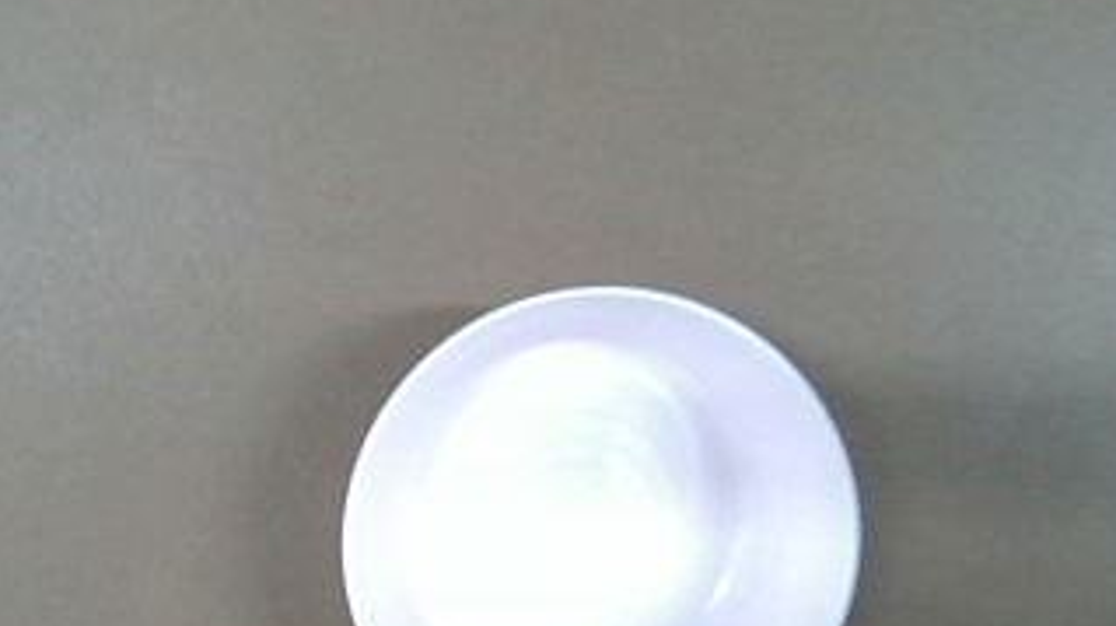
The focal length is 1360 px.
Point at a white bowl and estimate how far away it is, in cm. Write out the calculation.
Pixel: (599, 540)
Edges: (344, 540), (858, 540)
Size in pixels = 858 − 344 = 514 px
Physical size ≈ 12.3 cm
Distance = focal length × physical size / size in pixels = 1360 × 12.3 / 514 = 32.5 cm
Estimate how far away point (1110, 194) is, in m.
0.347
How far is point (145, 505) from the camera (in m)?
0.359
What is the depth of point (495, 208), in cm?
34.9
